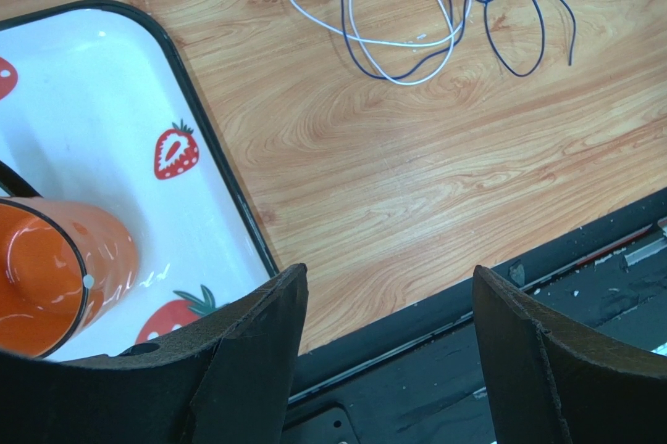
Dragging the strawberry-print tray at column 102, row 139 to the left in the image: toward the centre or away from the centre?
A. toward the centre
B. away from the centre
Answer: B
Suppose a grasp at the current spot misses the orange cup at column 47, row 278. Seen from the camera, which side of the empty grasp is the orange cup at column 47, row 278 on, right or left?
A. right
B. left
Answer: B
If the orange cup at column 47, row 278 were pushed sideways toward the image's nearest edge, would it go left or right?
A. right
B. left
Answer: B
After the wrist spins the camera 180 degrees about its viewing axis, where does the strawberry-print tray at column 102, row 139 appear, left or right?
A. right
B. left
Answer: A
